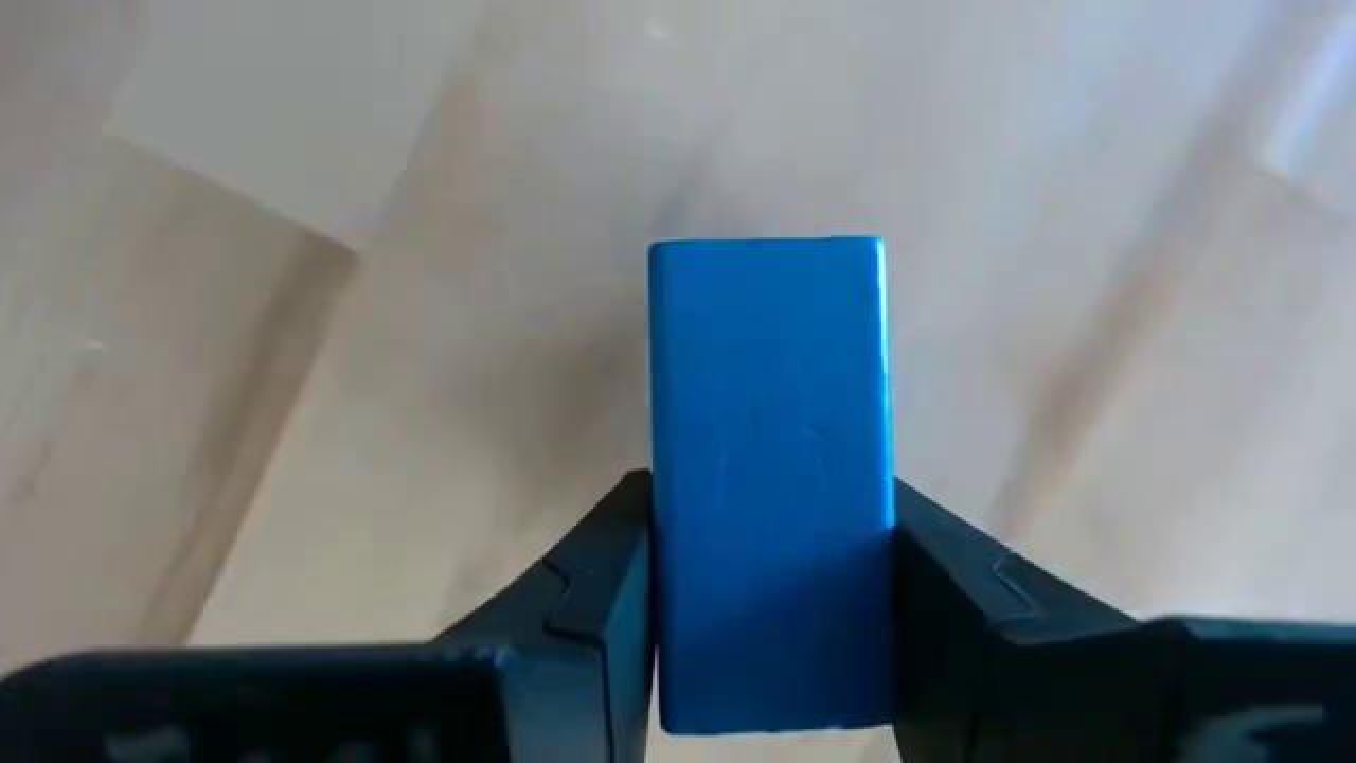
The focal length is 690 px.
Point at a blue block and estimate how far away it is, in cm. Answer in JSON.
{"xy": [770, 359], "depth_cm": 8.3}
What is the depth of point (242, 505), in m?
0.12
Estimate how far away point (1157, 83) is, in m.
0.12
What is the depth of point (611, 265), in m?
0.12
